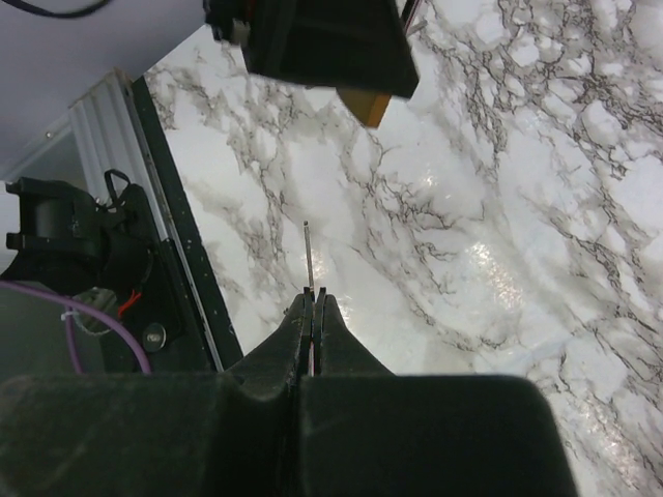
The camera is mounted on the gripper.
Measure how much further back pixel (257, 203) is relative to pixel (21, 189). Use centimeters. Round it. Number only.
10

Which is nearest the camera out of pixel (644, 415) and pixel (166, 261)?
pixel (644, 415)

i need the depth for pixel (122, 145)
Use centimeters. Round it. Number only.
52

